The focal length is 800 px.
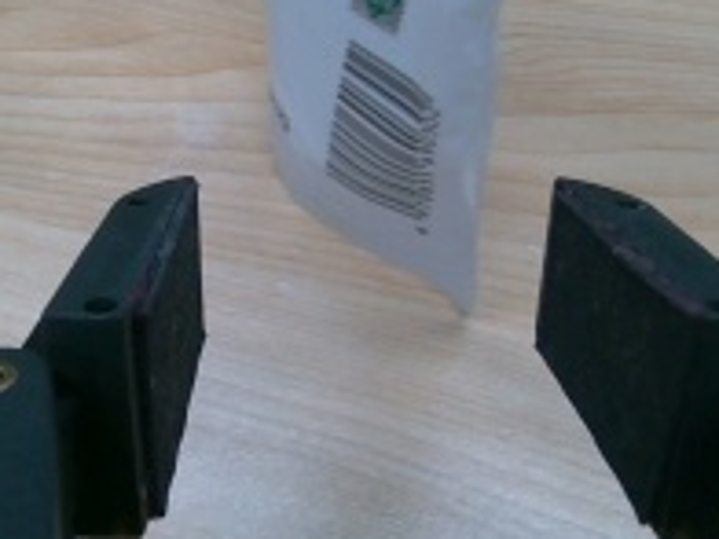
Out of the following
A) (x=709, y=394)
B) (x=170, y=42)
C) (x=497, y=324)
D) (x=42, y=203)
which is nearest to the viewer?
(x=709, y=394)

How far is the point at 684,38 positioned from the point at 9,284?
0.198 m

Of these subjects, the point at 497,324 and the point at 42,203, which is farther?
the point at 42,203

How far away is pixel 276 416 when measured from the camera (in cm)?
14.6

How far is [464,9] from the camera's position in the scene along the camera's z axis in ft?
0.412

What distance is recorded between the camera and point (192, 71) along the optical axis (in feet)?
0.725

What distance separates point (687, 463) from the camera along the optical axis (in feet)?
0.256

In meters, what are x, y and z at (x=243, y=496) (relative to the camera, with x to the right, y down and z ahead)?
(-0.020, 0.038, 0.135)

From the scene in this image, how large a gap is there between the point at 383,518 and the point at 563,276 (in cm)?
5.7

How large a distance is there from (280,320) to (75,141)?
0.080m

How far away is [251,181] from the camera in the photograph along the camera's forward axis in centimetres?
18.9

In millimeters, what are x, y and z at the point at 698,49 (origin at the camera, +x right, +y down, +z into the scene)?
(98, -64, 234)

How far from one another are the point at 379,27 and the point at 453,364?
0.065 meters

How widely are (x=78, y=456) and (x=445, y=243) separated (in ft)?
0.315

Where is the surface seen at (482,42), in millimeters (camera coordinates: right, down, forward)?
(19, -36, 126)

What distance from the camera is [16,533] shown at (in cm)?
5.2

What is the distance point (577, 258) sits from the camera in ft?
0.311

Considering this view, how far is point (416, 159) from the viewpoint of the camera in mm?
149

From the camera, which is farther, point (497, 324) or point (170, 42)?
point (170, 42)

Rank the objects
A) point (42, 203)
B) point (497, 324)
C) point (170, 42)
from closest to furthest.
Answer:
point (497, 324)
point (42, 203)
point (170, 42)

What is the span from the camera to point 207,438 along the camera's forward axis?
0.142m

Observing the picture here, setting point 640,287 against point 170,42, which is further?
point 170,42
